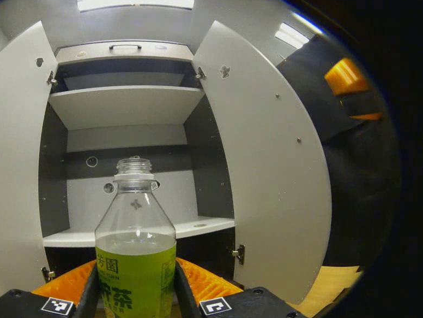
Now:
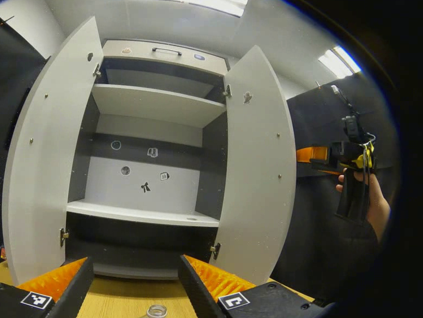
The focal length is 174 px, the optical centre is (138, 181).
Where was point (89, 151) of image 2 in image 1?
[62, 174]
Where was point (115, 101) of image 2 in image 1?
[79, 110]
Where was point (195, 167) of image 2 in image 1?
[187, 167]
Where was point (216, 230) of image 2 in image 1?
[233, 230]
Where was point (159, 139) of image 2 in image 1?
[138, 145]
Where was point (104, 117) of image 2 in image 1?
[73, 133]
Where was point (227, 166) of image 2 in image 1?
[225, 155]
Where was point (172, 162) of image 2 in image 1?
[159, 167]
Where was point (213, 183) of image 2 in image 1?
[212, 179]
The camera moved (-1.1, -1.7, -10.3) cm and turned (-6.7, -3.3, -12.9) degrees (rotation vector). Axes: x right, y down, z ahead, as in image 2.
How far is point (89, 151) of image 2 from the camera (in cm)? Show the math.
In image 1: (62, 174)
Lens distortion: too large to triangulate
Depth by eye: about 64.1 cm
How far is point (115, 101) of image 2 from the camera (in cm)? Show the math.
In image 1: (79, 110)
Lens distortion: too large to triangulate
Depth by eye: about 57.5 cm
